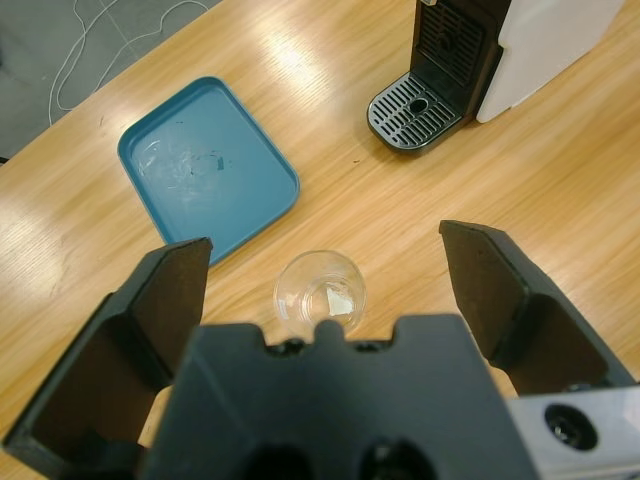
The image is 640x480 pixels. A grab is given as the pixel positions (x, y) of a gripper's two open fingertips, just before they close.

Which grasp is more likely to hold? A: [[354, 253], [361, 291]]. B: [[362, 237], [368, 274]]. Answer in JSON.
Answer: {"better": "A", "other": "finger_hits_object"}

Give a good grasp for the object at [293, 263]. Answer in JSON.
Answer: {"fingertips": [[320, 233], [333, 294]]}

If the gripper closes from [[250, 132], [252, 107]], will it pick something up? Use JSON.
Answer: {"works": false, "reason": "slips"}

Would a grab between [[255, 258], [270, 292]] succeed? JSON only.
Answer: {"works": false, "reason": "misses"}

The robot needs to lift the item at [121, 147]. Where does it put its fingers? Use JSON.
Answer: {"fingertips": [[250, 135], [268, 122]]}

